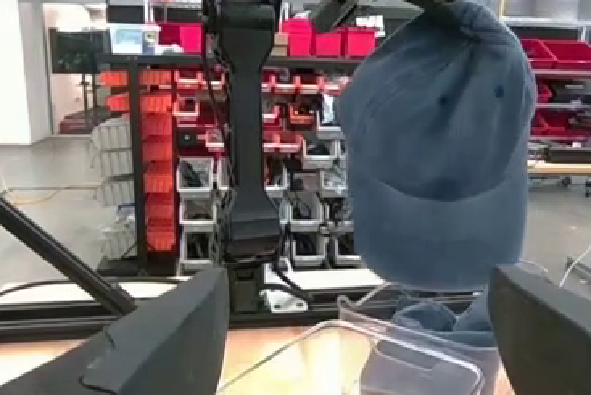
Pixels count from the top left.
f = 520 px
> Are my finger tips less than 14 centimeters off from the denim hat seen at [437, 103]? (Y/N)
N.
